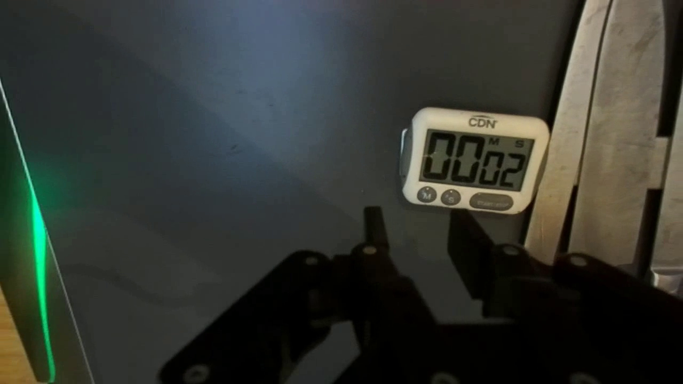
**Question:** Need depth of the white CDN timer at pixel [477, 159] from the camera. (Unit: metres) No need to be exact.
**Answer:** 0.24

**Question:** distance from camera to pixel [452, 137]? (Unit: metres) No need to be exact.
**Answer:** 0.23

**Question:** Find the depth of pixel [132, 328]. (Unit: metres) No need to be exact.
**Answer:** 0.35

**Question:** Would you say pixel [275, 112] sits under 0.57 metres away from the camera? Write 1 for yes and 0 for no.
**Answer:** 1

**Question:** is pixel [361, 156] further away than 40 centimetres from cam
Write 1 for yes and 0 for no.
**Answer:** 0

